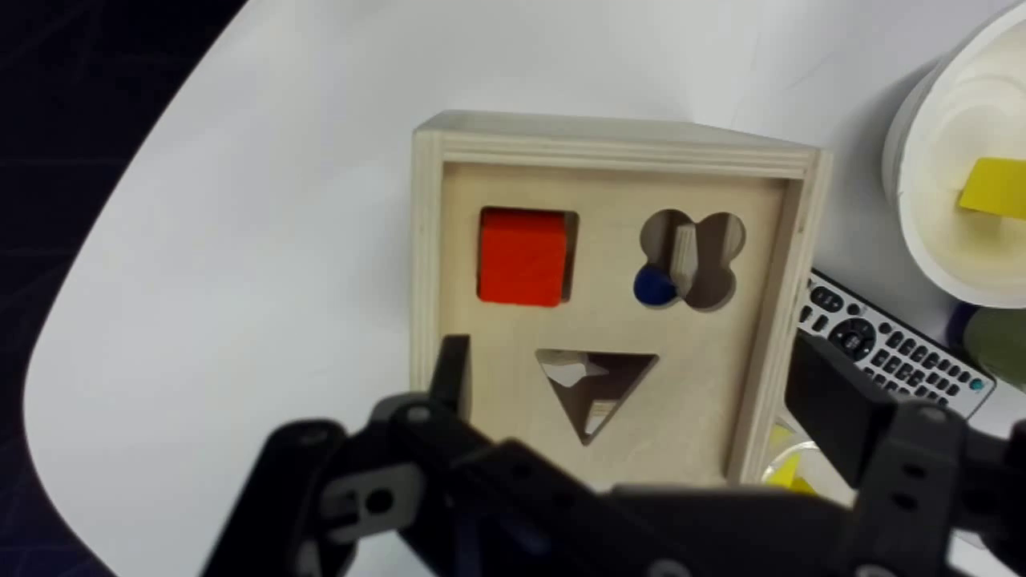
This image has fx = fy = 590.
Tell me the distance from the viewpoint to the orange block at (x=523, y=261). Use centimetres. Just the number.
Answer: 20.3
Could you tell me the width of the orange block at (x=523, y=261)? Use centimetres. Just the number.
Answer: 3.1
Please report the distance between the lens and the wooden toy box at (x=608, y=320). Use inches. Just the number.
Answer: 8.7
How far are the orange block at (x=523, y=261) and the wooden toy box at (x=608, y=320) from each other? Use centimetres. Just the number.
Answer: 4.3
